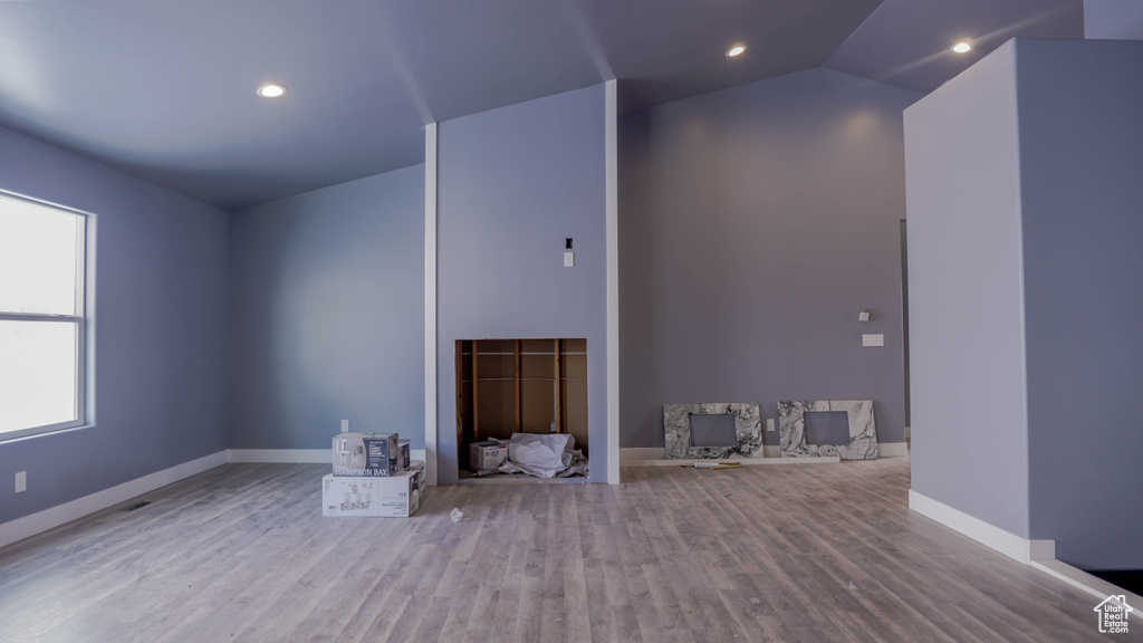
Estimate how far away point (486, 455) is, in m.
4.84
